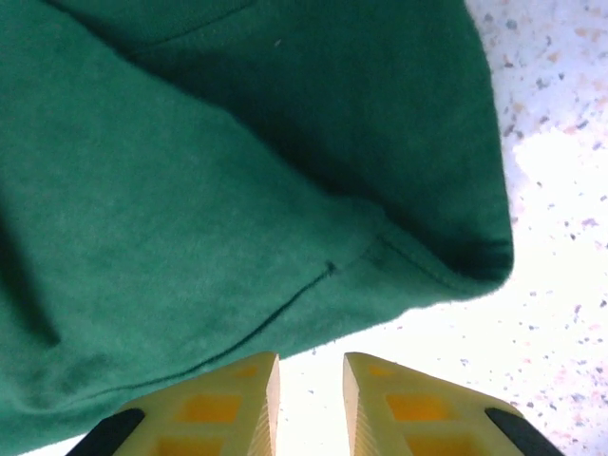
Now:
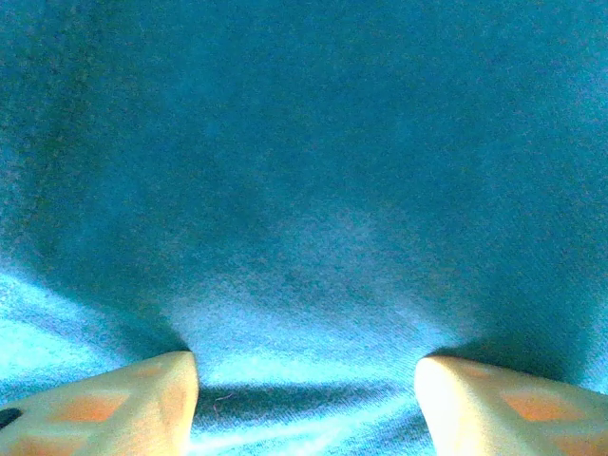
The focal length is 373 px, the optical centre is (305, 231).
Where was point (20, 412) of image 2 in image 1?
on the gripper
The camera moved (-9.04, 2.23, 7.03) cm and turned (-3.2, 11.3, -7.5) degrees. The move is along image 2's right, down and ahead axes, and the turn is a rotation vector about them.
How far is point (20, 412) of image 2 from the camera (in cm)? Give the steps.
Match in image 1: it moves with the camera, so can't triangulate
Estimated depth ≈ 6.3 cm
